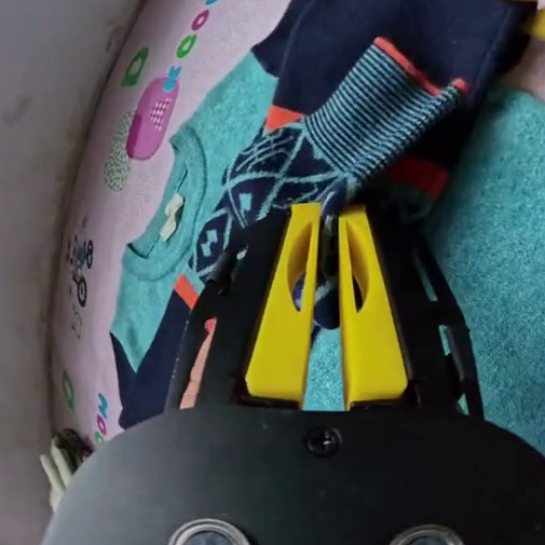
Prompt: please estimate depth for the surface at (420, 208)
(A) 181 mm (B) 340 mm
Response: A

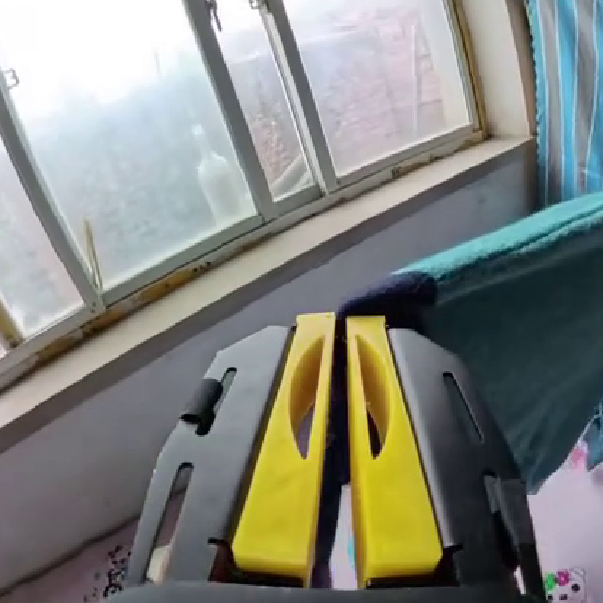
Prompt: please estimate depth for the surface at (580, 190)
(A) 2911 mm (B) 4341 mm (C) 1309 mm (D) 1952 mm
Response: C

